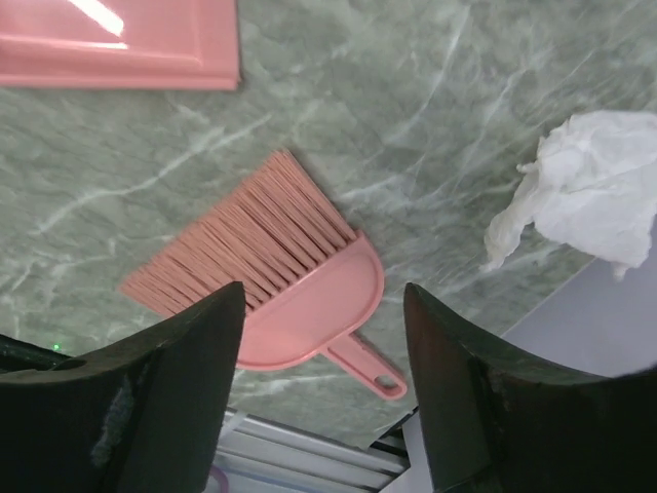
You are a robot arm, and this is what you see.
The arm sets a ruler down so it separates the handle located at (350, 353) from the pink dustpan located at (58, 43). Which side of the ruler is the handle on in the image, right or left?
right
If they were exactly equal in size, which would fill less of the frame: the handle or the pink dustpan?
the handle
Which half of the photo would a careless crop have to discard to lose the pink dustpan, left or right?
left
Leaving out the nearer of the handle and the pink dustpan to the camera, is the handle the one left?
yes
